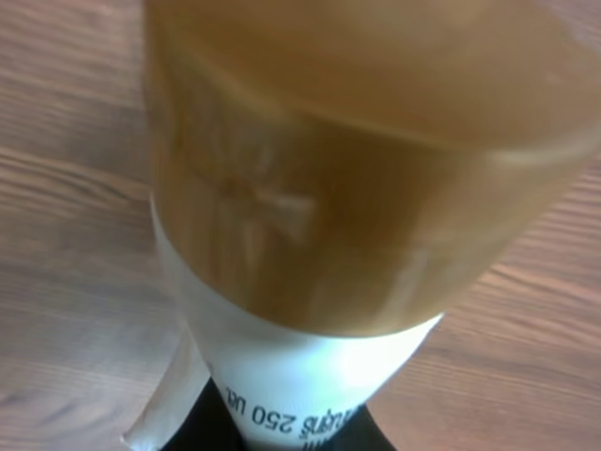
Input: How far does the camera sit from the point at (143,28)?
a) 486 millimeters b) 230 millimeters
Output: b
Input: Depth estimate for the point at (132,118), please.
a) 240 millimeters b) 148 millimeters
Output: a
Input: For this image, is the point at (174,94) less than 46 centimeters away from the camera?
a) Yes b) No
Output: a
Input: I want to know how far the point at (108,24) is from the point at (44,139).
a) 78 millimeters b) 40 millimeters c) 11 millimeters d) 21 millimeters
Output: a
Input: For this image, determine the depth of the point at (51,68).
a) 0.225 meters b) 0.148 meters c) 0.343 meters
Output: a
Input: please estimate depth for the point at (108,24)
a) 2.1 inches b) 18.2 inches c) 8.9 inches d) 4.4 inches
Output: c
